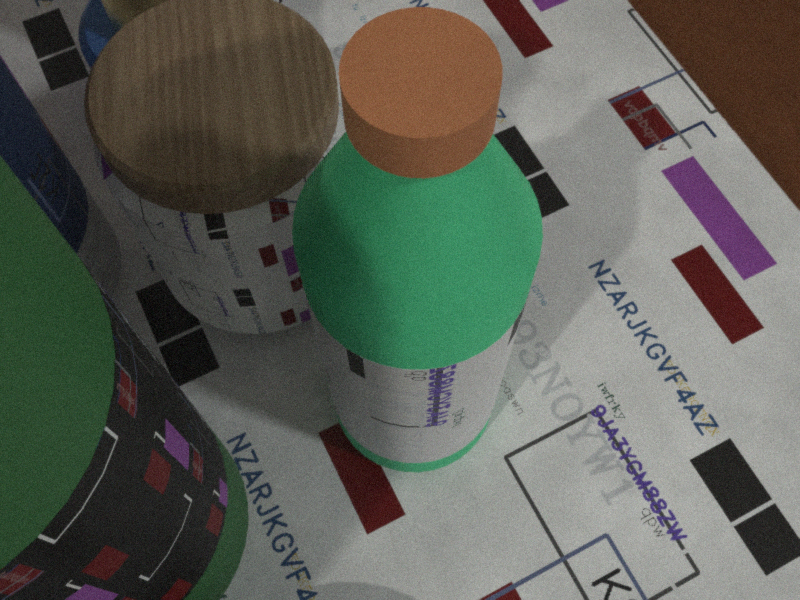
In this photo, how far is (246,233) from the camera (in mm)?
261

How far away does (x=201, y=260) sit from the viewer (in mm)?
276

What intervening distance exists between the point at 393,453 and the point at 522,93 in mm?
184

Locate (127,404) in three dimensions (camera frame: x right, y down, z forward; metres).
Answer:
(-0.056, 0.022, 0.174)

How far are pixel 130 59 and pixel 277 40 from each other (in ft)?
0.150

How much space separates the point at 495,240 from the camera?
0.184m

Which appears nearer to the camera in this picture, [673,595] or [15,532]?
[15,532]

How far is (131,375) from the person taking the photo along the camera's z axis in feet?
0.587

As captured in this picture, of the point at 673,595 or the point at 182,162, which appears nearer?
the point at 182,162

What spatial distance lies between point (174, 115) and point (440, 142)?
130 millimetres

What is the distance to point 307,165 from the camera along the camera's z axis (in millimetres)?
256

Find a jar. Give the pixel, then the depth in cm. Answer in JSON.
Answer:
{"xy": [217, 149], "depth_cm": 24.8}

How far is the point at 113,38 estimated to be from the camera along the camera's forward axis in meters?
0.265

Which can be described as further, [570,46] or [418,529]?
[570,46]

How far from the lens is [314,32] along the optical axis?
0.872 feet

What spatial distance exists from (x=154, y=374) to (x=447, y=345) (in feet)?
0.230

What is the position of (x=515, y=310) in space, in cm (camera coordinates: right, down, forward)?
(2.8, 0.3, 20.7)

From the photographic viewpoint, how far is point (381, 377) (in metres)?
0.221
